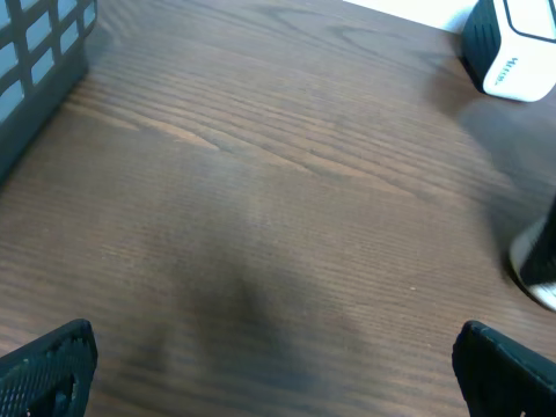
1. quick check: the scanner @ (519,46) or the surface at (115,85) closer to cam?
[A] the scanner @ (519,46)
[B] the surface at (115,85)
[B] the surface at (115,85)
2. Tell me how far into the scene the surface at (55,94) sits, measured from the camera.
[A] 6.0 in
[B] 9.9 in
[B] 9.9 in
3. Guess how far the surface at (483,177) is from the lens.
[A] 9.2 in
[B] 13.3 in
[B] 13.3 in
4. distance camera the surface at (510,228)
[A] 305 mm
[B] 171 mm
[A] 305 mm
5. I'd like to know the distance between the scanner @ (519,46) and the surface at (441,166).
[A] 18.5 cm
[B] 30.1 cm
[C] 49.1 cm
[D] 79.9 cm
[A] 18.5 cm
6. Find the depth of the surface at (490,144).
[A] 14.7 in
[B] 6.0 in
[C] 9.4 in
[A] 14.7 in
